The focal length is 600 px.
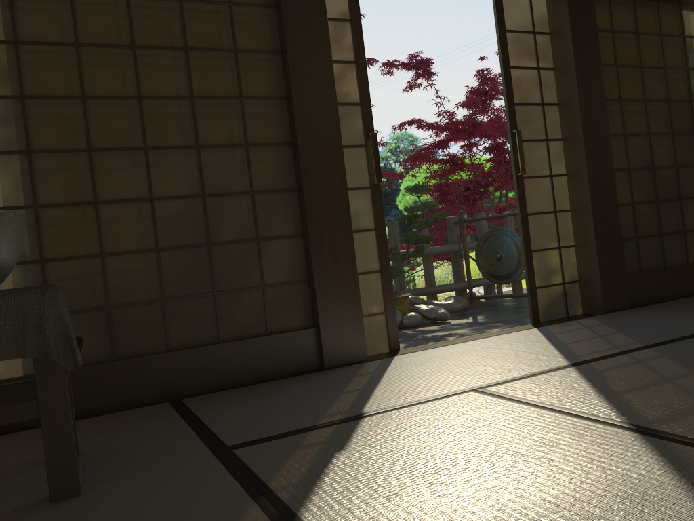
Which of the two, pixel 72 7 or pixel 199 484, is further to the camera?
pixel 72 7

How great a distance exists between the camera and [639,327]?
3.30 meters

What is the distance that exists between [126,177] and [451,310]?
3611 mm

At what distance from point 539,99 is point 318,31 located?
1742 mm

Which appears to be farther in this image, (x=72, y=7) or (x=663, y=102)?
(x=663, y=102)

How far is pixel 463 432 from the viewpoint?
183 cm

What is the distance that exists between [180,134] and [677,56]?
3.84 metres

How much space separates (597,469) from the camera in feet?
4.68

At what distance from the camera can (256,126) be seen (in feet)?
10.5

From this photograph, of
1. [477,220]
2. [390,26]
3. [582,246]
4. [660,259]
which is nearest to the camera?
[582,246]

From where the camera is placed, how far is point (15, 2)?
274 centimetres

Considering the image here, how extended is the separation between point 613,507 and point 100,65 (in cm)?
279

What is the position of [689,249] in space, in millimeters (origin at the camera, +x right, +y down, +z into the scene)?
(2604, -85, 4567)

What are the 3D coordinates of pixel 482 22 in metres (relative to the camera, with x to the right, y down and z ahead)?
(2.42, -4.25, 10.71)

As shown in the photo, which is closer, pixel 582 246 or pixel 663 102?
pixel 582 246

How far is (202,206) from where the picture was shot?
3051mm

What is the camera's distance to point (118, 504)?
1569mm

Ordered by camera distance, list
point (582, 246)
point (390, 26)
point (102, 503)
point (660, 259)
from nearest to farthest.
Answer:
point (102, 503) < point (582, 246) < point (660, 259) < point (390, 26)

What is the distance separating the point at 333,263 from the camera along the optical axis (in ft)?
10.6

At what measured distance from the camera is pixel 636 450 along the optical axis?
1515 millimetres

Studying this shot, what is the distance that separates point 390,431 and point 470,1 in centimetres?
1039

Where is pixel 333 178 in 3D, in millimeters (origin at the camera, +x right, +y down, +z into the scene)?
(-72, -447, 3260)

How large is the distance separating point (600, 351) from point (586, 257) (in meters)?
1.48
